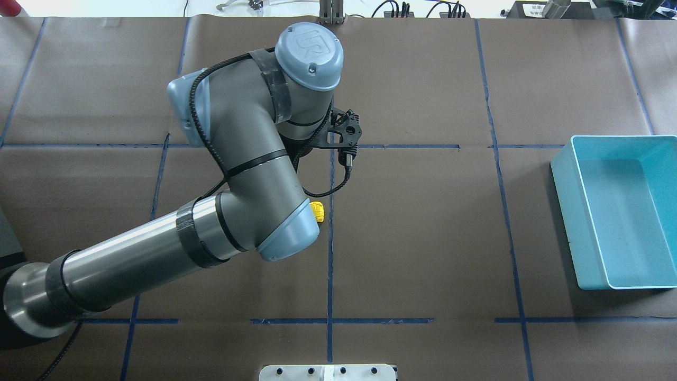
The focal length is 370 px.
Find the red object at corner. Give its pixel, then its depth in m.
(8, 8), 1.141 m
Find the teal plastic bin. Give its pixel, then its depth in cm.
(617, 194), 85.3 cm
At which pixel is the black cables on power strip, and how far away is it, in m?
(459, 11), 1.130 m
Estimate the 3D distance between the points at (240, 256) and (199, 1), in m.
0.88
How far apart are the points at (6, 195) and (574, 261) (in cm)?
127.2
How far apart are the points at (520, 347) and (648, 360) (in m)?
0.25
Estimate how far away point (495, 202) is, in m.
0.85
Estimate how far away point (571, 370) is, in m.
0.73
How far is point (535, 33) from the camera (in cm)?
102.8
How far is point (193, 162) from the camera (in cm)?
88.2
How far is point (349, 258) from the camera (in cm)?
79.9
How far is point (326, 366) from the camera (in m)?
0.70
